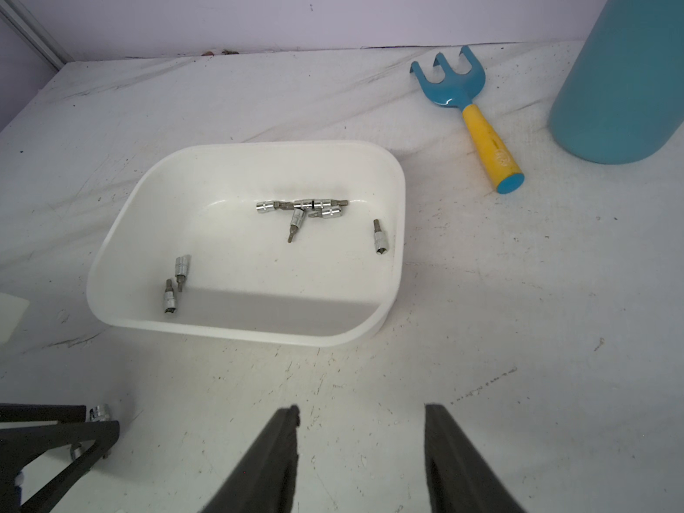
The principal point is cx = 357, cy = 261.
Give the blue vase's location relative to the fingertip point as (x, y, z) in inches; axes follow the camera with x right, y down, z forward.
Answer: (8.1, -7.2, 4.1)
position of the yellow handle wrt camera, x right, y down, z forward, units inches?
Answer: (5.3, -2.6, 10.4)
